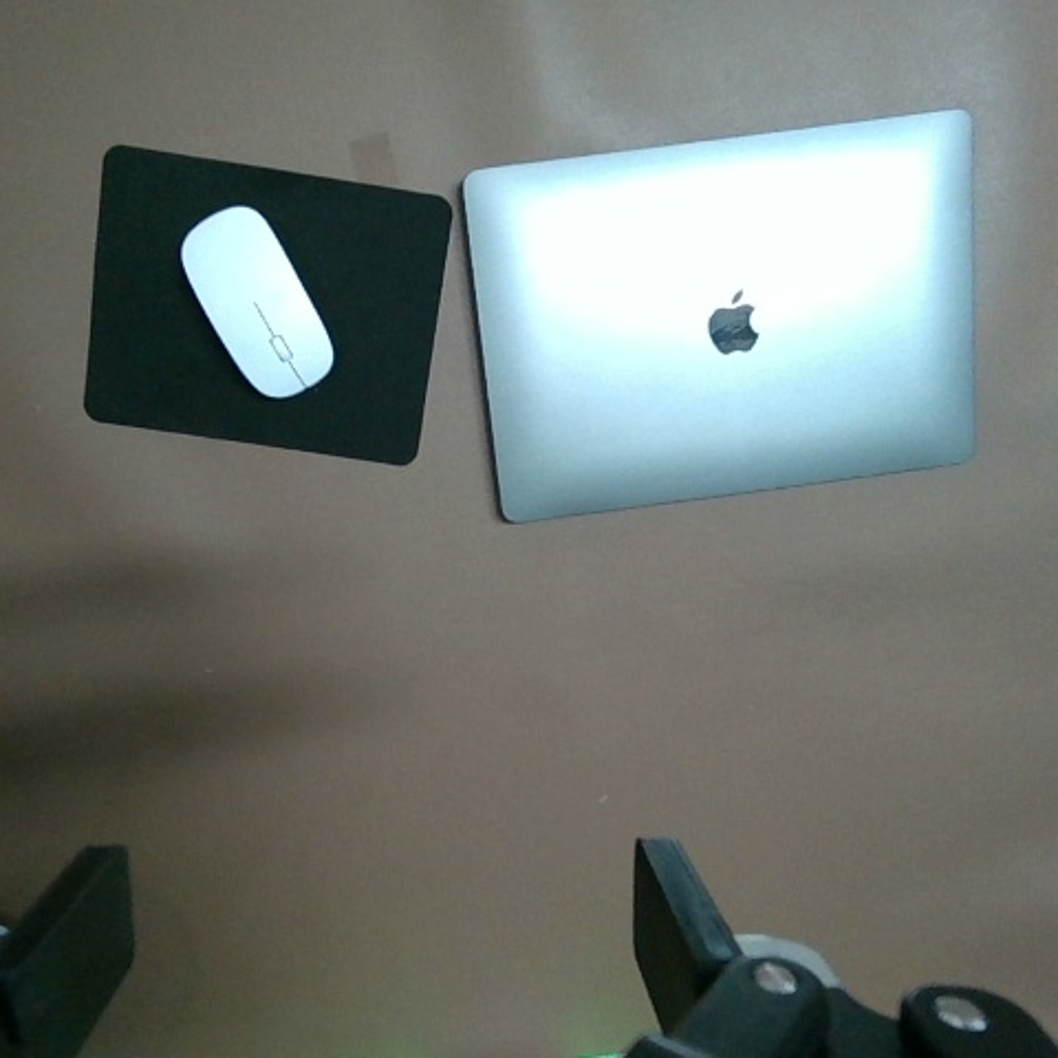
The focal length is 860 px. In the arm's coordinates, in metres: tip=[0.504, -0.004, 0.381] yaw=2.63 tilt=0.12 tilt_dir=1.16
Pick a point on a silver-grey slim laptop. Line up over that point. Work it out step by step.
Silver-grey slim laptop: at (721, 318)
Where the gripper would land: (417, 509)
Gap right in the image: about 0.187 m
Gap up in the image: about 0.114 m
Image right, in the arm's axes = (cos(yaw), sin(yaw)) = (cos(2.63), sin(2.63)) = (-0.872, 0.490)
Image up, in the arm's axes = (-sin(yaw), cos(yaw)) = (-0.490, -0.872)
Move = gap right * image right + gap up * image up = 0.187 * (-0.872, 0.490) + 0.114 * (-0.490, -0.872) = (-0.219, -0.008) m
Goal = tip + move = (0.504, -0.004) + (-0.219, -0.008) = (0.285, -0.012) m
Distance to move = sqrt((-0.219)^2 + (-0.008)^2) = 0.219 m
Lined up before moving (within 0.02 m)? 0.219 >= 0.02, so no
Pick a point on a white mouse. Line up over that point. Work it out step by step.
White mouse: at (250, 292)
Where the gripper would land: (417, 509)
Gap right in the image: about -0.093 m
Gap up in the image: about 0.133 m
Image right, in the arm's axes = (cos(yaw), sin(yaw)) = (cos(2.63), sin(2.63)) = (-0.872, 0.490)
Image up, in the arm's axes = (-sin(yaw), cos(yaw)) = (-0.490, -0.872)
Move = gap right * image right + gap up * image up = -0.093 * (-0.872, 0.490) + 0.133 * (-0.490, -0.872) = (0.016, -0.162) m
Goal = tip + move = (0.504, -0.004) + (0.016, -0.162) = (0.520, -0.166) m
Distance to move = sqrt(0.016^2 + (-0.162)^2) = 0.163 m
Lined up before moving (within 0.02 m)? 0.163 >= 0.02, so no
